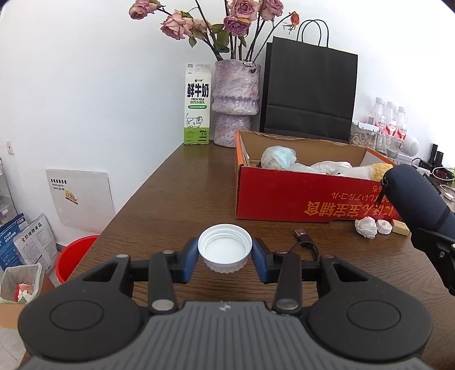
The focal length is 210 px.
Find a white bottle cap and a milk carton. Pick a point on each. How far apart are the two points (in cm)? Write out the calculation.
White bottle cap: at (224, 250), depth ≈ 13.9 cm
Milk carton: at (197, 105), depth ≈ 53.0 cm
Difference across the image ≈ 27.6 cm
Depth difference = 53.0 - 13.9 = 39.1 cm
Total distance = sqrt(difference across the image^2 + depth difference^2) = sqrt(27.6^2 + 39.1^2) = 47.9 cm
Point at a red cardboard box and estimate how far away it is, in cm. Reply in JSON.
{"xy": [298, 193], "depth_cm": 23.5}
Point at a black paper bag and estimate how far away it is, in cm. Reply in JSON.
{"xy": [308, 91], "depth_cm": 48.3}
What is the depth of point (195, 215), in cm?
26.4
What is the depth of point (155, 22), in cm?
50.1
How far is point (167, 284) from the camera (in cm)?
7.0
